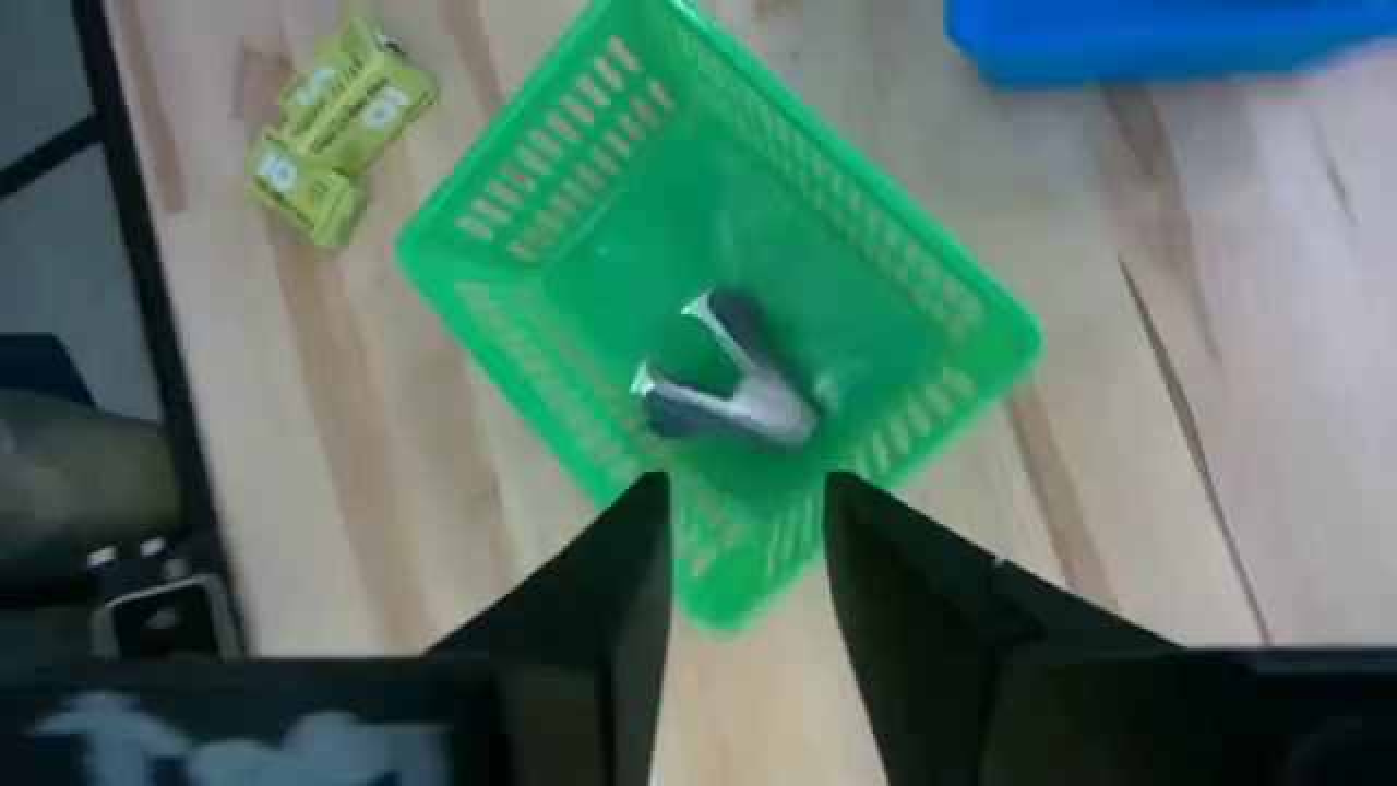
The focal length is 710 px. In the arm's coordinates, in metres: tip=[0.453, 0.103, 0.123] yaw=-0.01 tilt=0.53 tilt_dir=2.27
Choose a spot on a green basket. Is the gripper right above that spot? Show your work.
Green basket: at (658, 184)
Spot straight below the gripper: (869, 466)
Gap right in the image: about -0.070 m
Gap up in the image: about 0.096 m
Image right, in the arm's axes = (cos(yaw), sin(yaw)) = (cos(-0.01), sin(-0.01)) = (1.000, -0.010)
Image up, in the arm's axes = (-sin(yaw), cos(yaw)) = (0.010, 1.000)
Move = gap right * image right + gap up * image up = -0.070 * (1.000, -0.010) + 0.096 * (0.010, 1.000) = (-0.069, 0.097) m
Goal = tip + move = (0.453, 0.103) + (-0.069, 0.097) = (0.384, 0.200) m
Length of the move = sqrt((-0.069)^2 + 0.097^2) = 0.119 m
Lined up (within 0.02 m)? 0.119 >= 0.02, so no
